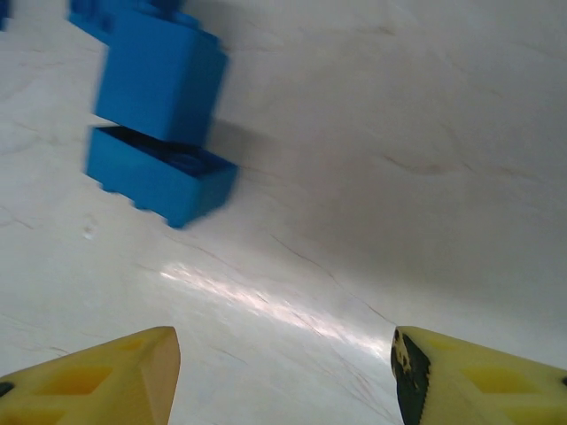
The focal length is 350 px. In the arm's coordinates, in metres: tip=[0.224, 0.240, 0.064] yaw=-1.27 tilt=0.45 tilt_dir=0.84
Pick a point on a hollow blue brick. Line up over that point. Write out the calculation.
Hollow blue brick: pixel (180, 181)
Spot straight below the gripper: (315, 288)
Offset right in the image ≈ -0.041 m
Offset up in the image ≈ 0.044 m
Image right, in the arm's axes = (cos(yaw), sin(yaw)) = (cos(-1.27), sin(-1.27)) = (0.296, -0.955)
Image up, in the arm's axes = (-sin(yaw), cos(yaw)) = (0.955, 0.296)
Move = offset right × image right + offset up × image up = -0.041 × (0.296, -0.955) + 0.044 × (0.955, 0.296) = (0.030, 0.052) m
New position = tip + move = (0.224, 0.240) + (0.030, 0.052) = (0.254, 0.292) m
Distance to move = √(0.030² + 0.052²) = 0.060 m
Already lined up (within 0.02 m)? 0.060 ≥ 0.02, so no
